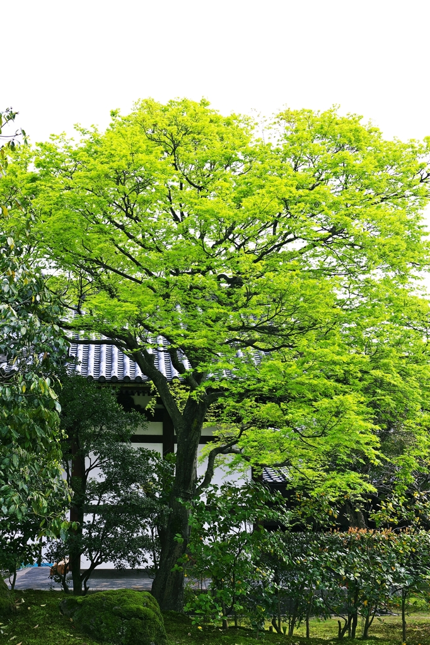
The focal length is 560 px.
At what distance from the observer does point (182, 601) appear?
9.06 metres

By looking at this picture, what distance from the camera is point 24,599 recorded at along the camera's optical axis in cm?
756

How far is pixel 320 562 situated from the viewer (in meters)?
8.26

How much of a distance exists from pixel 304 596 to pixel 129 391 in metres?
6.97

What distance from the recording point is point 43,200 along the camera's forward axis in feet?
26.9

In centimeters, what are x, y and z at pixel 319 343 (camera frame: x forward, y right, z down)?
(782, 146, 29)

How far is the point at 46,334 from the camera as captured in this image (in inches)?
214

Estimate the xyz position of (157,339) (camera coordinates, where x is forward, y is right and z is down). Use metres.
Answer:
(11.98, -1.23, 0.37)

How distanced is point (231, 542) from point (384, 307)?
13.3 feet

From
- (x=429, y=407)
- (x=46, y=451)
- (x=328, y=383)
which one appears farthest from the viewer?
(x=429, y=407)

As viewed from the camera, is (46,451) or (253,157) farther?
(253,157)

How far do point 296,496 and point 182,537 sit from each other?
7.01 ft

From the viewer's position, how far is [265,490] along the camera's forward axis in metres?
8.34

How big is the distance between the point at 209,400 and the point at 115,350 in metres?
6.44

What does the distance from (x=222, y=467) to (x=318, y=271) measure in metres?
8.48

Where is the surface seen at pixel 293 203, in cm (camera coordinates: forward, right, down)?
(816, 114, -173)

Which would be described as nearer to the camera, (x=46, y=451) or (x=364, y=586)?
(x=46, y=451)

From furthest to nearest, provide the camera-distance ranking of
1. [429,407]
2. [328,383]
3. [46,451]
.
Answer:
[429,407], [328,383], [46,451]

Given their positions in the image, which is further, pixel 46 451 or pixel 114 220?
pixel 114 220

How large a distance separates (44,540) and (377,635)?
21.1ft

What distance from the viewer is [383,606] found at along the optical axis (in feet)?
28.5

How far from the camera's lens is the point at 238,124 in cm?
954

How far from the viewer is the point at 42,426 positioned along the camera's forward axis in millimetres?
5387
